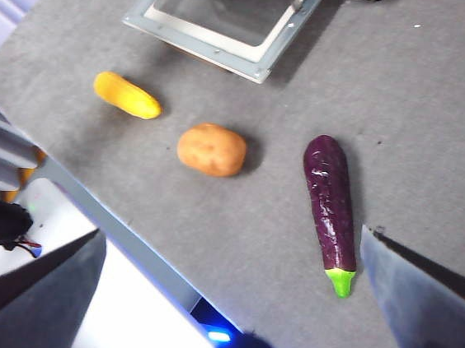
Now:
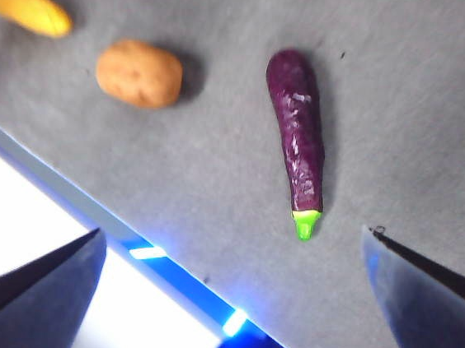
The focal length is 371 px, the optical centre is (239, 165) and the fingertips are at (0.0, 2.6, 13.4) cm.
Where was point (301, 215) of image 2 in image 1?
[334, 272]
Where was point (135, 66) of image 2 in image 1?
[211, 141]
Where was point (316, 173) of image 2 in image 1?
[350, 235]
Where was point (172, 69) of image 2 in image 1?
[239, 145]
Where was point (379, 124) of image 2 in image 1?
[412, 199]
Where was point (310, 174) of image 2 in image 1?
[347, 235]
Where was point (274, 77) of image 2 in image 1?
[313, 156]
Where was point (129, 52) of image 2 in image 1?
[207, 130]
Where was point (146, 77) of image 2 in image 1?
[218, 150]
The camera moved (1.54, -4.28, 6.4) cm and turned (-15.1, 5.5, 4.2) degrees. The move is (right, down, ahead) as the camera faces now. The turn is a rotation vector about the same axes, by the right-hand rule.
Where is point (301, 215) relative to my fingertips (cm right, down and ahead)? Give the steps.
Match in image 1: (334, 272)
Lens distortion: small
Corrected for the turn = (334, 272) rotated by (15.1, -5.5, -4.2) degrees = (298, 165)
Disparity in y = 165 - 215 = -50 px
Pixels from centre = 165 - 165 = 0 px
Depth = (focal length * move down - pixels from centre * move ahead) / disparity = (371 * (-4.28) - 0 * 6.4) / (-50) = (-1587.88 - 0) / (-50) = -1587.88 / (-50) = 31.8 cm
Right of the camera = (x - centre x) * depth / focal length = (301 - 239) * 31.8 / 371 = 5.3 cm
Down from the camera = (y - centre y) * depth / focal length = (215 - 165) * 31.8 / 371 = 4.3 cm
From the fingertips = (right, down, depth) - fingertips = (5.3, 4.3, 31.8) - (0.0, 2.6, 13.4) = (5.3, 1.7, 18.4) cm
Between the fingers? no
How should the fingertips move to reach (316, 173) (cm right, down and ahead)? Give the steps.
Match in image 1: (350, 235)
Lens distortion: small
Corrected for the turn = (350, 235) rotated by (15.1, -5.5, -4.2) degrees = (312, 129)
Disparity in y = 129 - 173 = -44 px
Pixels from centre = 129 - 165 = -36 px
Depth = (focal length * move down - pixels from centre * move ahead) / disparity = (371 * (-4.28) - (-36) * 6.4) / (-44) = (-1587.88 - (-230.4)) / (-44) = -1357.48 / (-44) = 30.9 cm
Right of the camera = (x - centre x) * depth / focal length = (316 - 239) * 30.9 / 371 = 6.4 cm
Down from the camera = (y - centre y) * depth / focal length = (173 - 165) * 30.9 / 371 = 0.7 cm
From the fingertips = (right, down, depth) - fingertips = (6.4, 0.7, 30.9) - (0.0, 2.6, 13.4) = (6.4, -1.9, 17.5) cm
Between the fingers? no
